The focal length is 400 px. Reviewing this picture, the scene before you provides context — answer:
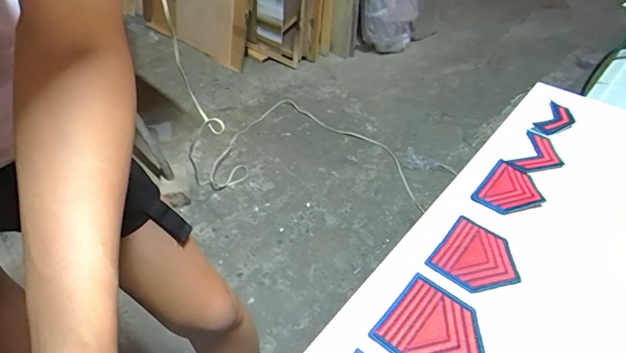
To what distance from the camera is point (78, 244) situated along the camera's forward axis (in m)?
0.244

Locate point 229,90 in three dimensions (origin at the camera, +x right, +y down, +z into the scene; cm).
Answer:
(-38.4, -39.8, 184.2)

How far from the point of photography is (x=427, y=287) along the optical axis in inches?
11.67

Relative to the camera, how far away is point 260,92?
1839 mm

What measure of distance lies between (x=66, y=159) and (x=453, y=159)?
135.7 centimetres

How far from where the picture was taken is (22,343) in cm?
46.6

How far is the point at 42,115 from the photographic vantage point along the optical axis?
266 millimetres

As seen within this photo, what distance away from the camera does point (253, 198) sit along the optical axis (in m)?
1.343

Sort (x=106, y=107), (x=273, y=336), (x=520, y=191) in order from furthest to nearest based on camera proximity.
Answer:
(x=273, y=336), (x=520, y=191), (x=106, y=107)

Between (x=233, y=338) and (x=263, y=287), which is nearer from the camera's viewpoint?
(x=233, y=338)

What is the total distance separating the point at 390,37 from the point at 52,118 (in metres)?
1.864

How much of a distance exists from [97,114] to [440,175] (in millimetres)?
1233

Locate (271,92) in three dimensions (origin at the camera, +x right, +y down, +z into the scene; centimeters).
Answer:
(-19.3, -38.6, 184.0)

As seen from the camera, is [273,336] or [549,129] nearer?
[549,129]

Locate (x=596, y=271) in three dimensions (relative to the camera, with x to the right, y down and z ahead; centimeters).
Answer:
(29.7, 9.9, 41.8)

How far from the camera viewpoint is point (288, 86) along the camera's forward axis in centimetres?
183.9

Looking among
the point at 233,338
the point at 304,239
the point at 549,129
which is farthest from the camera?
the point at 304,239

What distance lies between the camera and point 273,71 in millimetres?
1966

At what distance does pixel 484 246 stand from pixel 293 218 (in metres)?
0.980

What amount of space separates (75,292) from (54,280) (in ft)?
0.050

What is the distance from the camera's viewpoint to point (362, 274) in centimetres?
112.8

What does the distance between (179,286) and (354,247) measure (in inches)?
30.43
